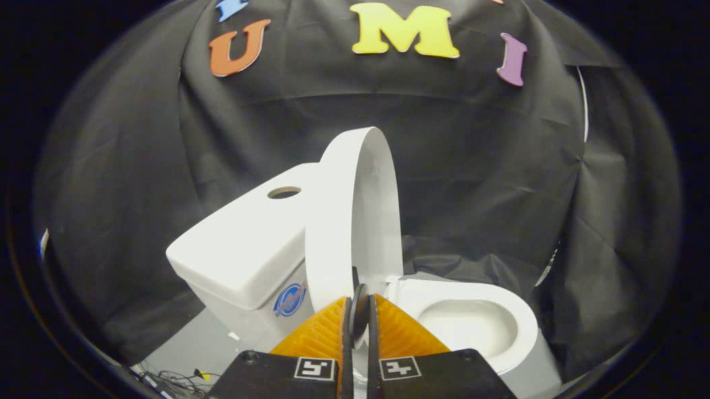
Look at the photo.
In the actual world, the spot at (403, 206) is how far from the tank at (244, 244) in millimeters? A rough figure will do. Return JSON. -> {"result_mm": 929}
In the actual world, the spot at (432, 202) is how far from the open bowl at (471, 322) in millimeters? A rough figure will do. Return JSON. -> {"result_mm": 693}
In the actual world, the spot at (307, 129) is how far from the spot at (409, 254) in millimeters? A rough figure will do. Return JSON. -> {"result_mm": 905}
In the actual world, the spot at (248, 285) is how far from the spot at (190, 203) in millimeters? A rough figure will do. Return JSON. -> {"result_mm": 1184}
Quick one: depth of the open bowl at (471, 322) in millimeters? A rough figure will do. Return JSON. -> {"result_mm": 406}
Would the tank at (244, 244) be farther from the viewpoint than the spot at (432, 202)? Return JSON. -> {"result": false}
Which is nearer to us in this shot, the spot at (248, 285) or the spot at (403, 206)? Return JSON. -> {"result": "spot at (248, 285)"}
How far back from the lens is the spot at (262, 65) in millimeters? A rough figure will do. Return JSON. -> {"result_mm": 739}
